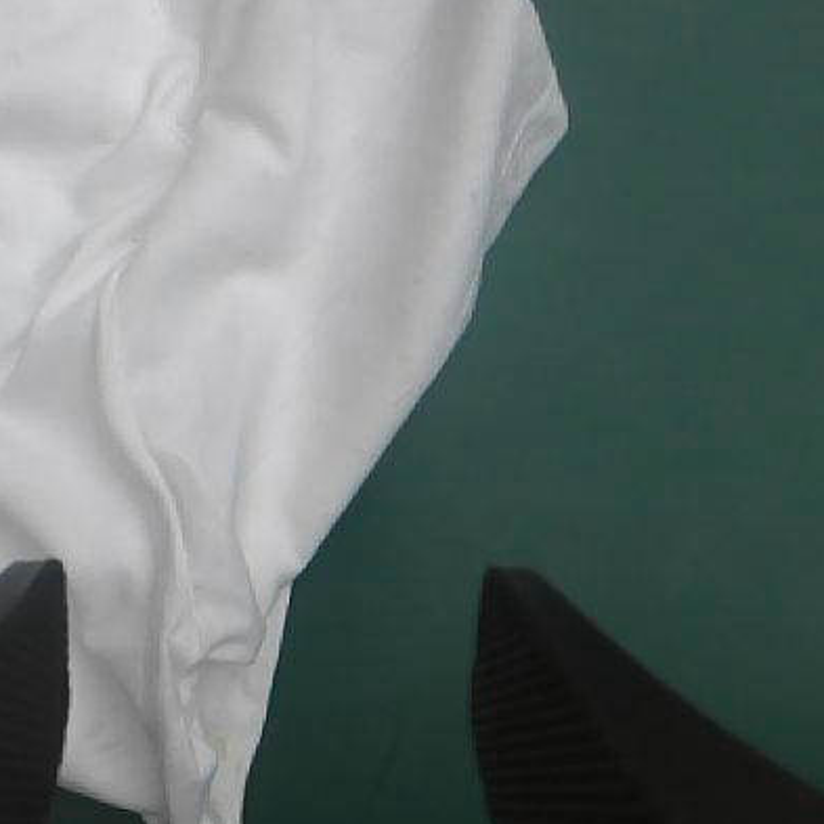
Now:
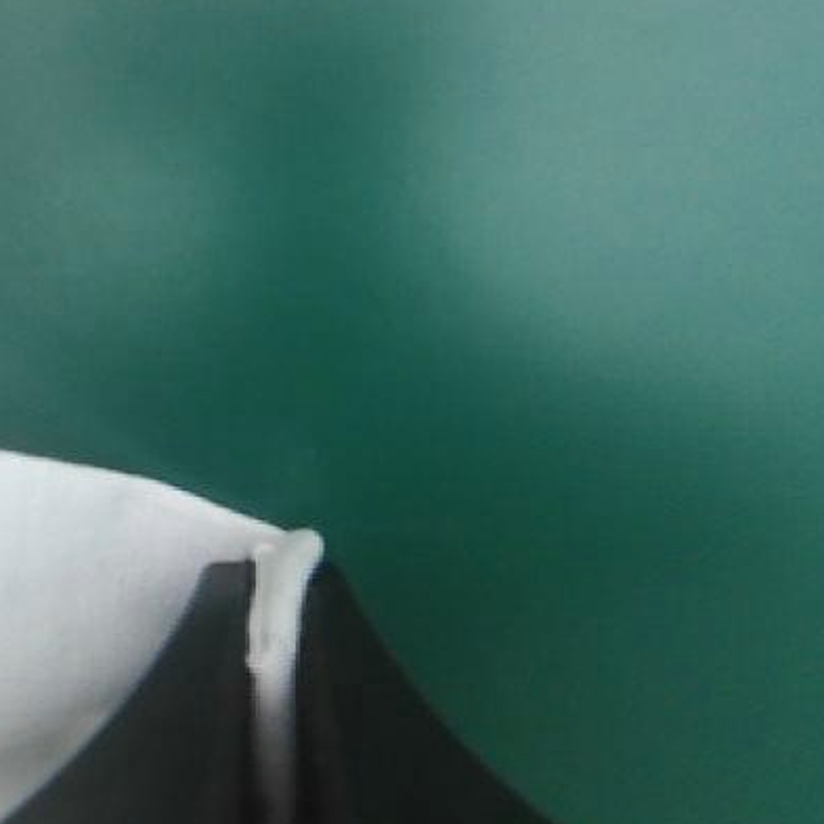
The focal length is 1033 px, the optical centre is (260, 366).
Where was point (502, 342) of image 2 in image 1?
[621, 50]
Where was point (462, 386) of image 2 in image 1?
[603, 64]
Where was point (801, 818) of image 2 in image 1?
[701, 281]
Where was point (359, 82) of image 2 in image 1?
out of view
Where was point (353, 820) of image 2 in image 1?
on the gripper
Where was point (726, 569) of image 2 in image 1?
[685, 159]
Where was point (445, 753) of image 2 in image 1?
on the gripper
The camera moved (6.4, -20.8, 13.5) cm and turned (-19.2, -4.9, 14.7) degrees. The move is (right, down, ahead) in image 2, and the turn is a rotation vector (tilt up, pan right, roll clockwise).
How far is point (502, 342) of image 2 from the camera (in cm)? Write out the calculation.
In image 1: (621, 50)
Lens distortion: small
Corrected for the turn = (621, 50) rotated by (19.2, 4.9, -14.7) degrees = (643, -532)
Shift in y = -532 - 342 = -874 px
Pixels from centre = -532 - 366 = -898 px
Depth = (focal length · move down - pixels from centre · move ahead) / shift = (1033 · (-20.8) - (-898) · 13.5) / (-874) = (-21486.4 - (-12123)) / (-874) = -9363.4 / (-874) = 10.7 cm
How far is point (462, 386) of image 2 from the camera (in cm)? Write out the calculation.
In image 1: (603, 64)
Lens distortion: small
Corrected for the turn = (603, 64) rotated by (19.2, 4.9, -14.7) degrees = (623, -504)
Shift in y = -504 - 386 = -890 px
Pixels from centre = -504 - 366 = -870 px
Depth = (focal length · move down - pixels from centre · move ahead) / shift = (1033 · (-20.8) - (-870) · 13.5) / (-890) = (-21486.4 - (-11745)) / (-890) = -9741.4 / (-890) = 10.9 cm
